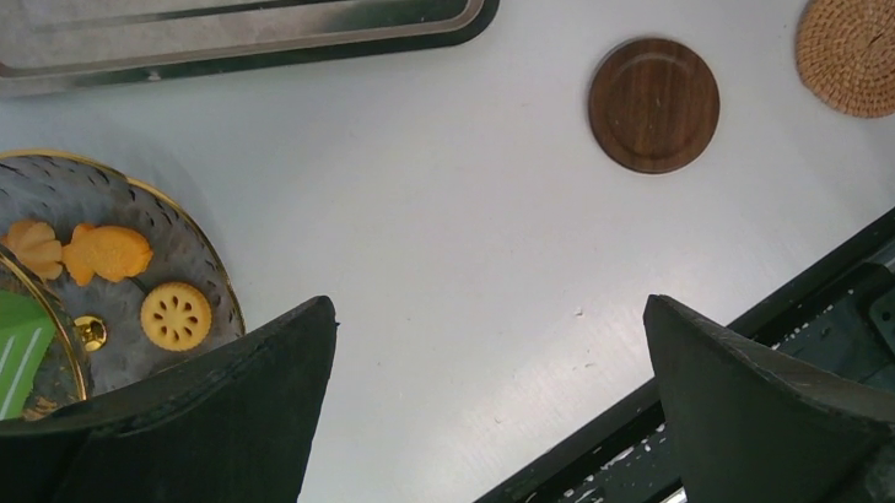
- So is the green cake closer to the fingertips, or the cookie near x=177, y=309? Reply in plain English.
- Of the two candidates, the green cake and the cookie near x=177, y=309, the one nearest the TCP is the green cake.
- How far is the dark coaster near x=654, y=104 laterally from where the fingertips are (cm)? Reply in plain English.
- Compared with the fingertips, the dark coaster near x=654, y=104 sits off to the side by 10.9 cm right.
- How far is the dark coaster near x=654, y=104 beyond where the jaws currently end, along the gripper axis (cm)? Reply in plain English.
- To be level with the dark coaster near x=654, y=104, the gripper must still advance 21.6 cm.
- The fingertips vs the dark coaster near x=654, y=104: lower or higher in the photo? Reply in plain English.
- In the photo, the fingertips appear lower than the dark coaster near x=654, y=104.
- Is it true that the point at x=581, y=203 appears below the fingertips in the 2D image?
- No.
